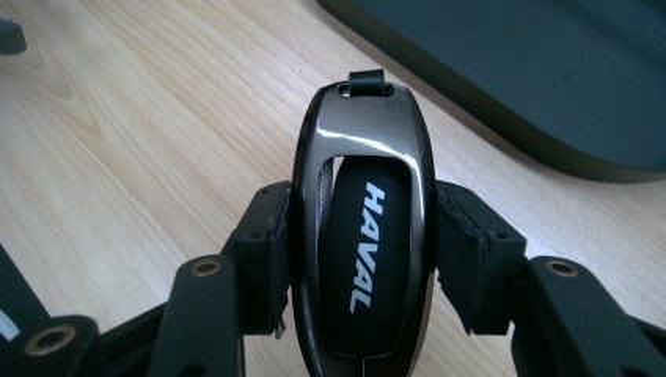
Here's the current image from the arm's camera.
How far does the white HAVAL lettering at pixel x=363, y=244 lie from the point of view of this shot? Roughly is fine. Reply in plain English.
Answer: The range from the camera to the white HAVAL lettering at pixel x=363, y=244 is 3 inches.
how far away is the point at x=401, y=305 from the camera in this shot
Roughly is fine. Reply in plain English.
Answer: Measured from the camera, the point at x=401, y=305 is 3 inches away.
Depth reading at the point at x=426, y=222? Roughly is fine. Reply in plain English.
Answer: The point at x=426, y=222 sits 3 inches from the camera.
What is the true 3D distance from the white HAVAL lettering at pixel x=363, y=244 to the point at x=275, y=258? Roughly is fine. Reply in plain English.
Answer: Measured in 3D, the distance from the white HAVAL lettering at pixel x=363, y=244 to the point at x=275, y=258 is 1 inch.
